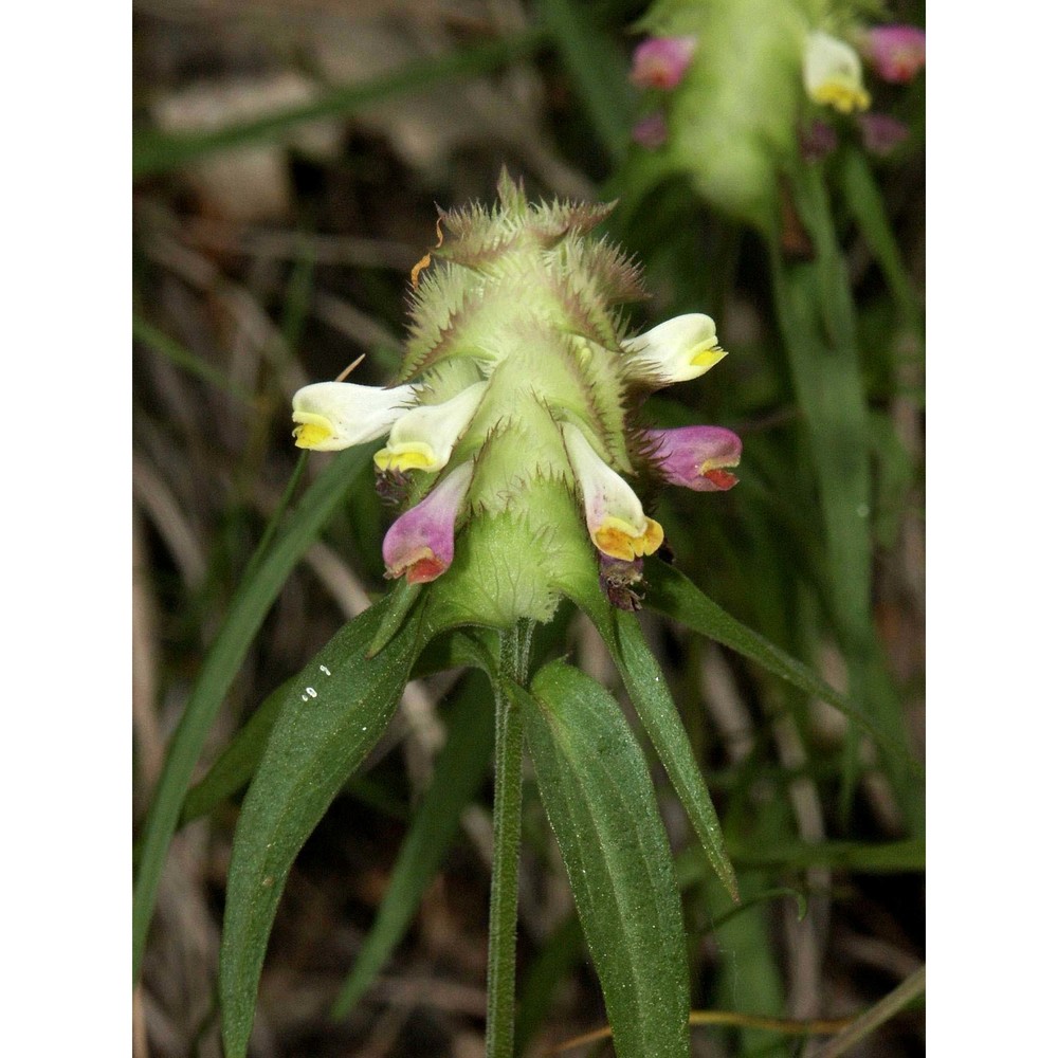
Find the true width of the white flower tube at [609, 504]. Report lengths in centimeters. 0.4
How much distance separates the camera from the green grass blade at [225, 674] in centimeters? 19.2
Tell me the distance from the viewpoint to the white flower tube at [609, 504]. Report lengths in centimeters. 14.9
